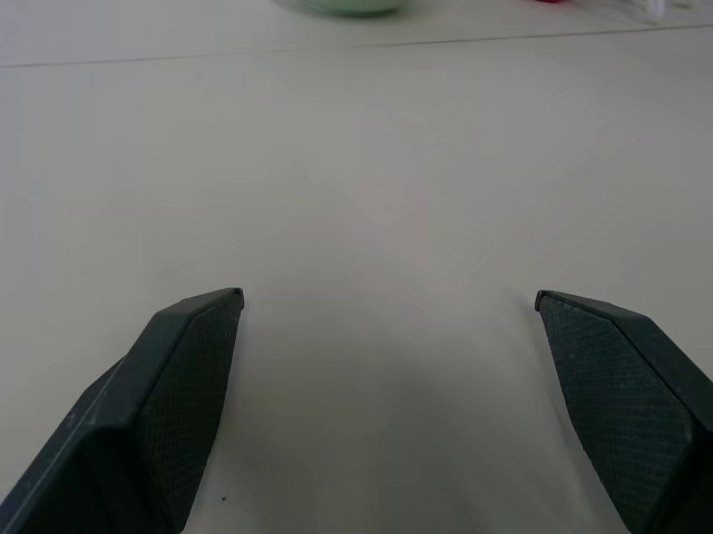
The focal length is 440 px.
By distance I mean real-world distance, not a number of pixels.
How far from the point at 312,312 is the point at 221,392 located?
3.6cm

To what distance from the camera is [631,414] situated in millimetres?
67

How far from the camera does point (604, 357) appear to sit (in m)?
0.075

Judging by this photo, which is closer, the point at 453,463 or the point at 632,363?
the point at 632,363

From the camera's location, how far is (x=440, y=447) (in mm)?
93

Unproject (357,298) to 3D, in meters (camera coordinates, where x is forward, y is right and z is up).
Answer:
(0.116, 0.000, -0.008)

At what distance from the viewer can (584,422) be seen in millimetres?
81

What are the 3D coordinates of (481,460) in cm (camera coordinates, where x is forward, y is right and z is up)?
(9.1, 2.6, -4.0)

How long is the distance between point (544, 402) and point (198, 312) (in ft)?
0.254

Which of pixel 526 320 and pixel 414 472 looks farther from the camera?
pixel 526 320

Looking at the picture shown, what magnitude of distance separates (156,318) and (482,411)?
0.231 ft

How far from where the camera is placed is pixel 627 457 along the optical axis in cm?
6.7

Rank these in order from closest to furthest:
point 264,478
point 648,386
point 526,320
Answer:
point 648,386, point 264,478, point 526,320

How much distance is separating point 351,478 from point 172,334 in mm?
46

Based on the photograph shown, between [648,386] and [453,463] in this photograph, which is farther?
[453,463]

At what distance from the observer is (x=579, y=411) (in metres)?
0.082

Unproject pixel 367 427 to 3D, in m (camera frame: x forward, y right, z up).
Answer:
(0.094, 0.003, -0.034)

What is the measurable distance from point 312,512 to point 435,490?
0.080 ft

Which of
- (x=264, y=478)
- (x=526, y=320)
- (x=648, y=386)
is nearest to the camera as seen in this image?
(x=648, y=386)

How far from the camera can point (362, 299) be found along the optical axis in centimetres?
11.6

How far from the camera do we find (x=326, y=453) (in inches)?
3.53

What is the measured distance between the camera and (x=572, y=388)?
85 millimetres

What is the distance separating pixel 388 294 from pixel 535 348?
39 mm
